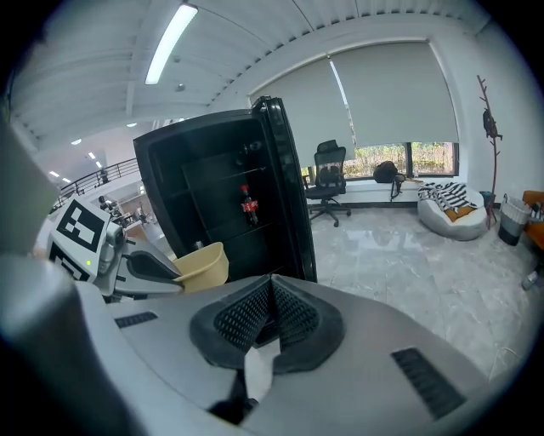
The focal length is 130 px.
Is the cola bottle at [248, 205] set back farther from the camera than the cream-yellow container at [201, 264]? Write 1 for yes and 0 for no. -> 1
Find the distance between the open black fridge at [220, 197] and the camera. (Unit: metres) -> I'd estimate 0.545 metres.
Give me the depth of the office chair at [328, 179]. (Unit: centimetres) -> It's roughly 183.3 centimetres from the lens.
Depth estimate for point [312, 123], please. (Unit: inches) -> 71.4 inches.
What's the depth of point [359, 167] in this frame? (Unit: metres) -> About 1.900 metres.
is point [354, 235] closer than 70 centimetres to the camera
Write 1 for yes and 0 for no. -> 0
